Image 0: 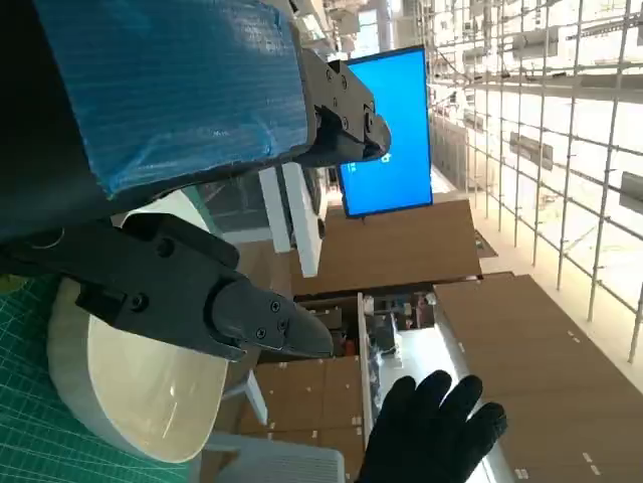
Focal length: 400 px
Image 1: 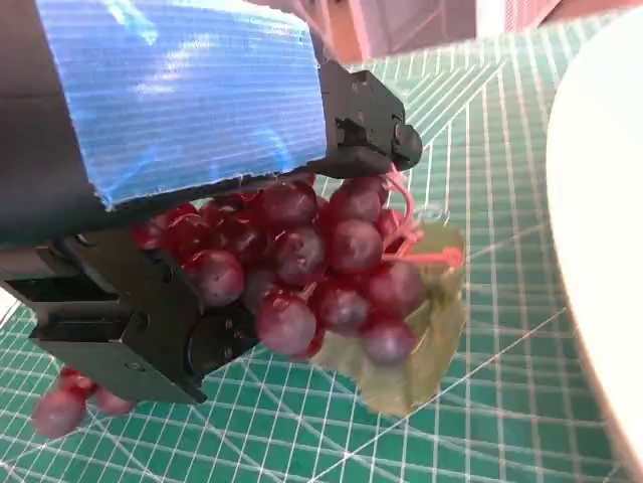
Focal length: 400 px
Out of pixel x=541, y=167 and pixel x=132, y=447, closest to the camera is pixel x=132, y=447.
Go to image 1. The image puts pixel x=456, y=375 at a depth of 133 mm.
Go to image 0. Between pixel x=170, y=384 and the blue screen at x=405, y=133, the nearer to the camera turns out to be pixel x=170, y=384.
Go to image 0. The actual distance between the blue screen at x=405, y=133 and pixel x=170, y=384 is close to 1234 mm.
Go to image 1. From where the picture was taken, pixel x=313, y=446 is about 132 mm away.
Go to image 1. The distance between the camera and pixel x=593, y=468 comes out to 106 mm.
